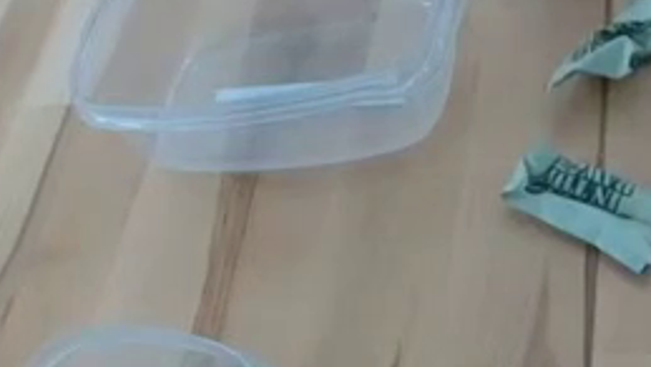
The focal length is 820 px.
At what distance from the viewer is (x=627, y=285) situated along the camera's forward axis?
24.0 cm

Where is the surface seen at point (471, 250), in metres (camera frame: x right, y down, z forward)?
(0.045, 0.022, 0.263)

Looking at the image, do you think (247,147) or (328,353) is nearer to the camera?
(328,353)

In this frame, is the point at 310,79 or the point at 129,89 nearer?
the point at 310,79

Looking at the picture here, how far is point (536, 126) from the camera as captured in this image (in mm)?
282

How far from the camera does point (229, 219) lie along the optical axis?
0.995ft

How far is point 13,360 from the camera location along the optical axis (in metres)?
0.300

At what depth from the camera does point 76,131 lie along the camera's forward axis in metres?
0.362

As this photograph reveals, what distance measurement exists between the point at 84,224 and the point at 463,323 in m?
0.163

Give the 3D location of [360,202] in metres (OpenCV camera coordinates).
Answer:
(0.012, 0.007, 0.288)

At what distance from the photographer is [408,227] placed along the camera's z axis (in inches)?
10.86

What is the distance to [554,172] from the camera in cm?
25.7

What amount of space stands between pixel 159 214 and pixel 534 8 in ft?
0.523

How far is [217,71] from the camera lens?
0.352 metres

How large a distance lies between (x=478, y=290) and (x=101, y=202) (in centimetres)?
16.2

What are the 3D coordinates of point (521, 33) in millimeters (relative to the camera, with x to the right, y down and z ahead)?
(69, -53, 307)

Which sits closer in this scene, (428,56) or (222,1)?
(428,56)

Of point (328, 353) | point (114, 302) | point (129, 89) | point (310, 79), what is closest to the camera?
point (328, 353)

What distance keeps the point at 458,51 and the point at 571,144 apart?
0.061 meters

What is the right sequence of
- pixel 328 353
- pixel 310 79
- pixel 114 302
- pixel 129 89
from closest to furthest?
pixel 328 353 → pixel 114 302 → pixel 310 79 → pixel 129 89

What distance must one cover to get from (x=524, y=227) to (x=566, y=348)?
0.141 feet

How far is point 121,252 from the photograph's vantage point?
31.3 centimetres

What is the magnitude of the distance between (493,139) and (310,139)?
0.068 metres
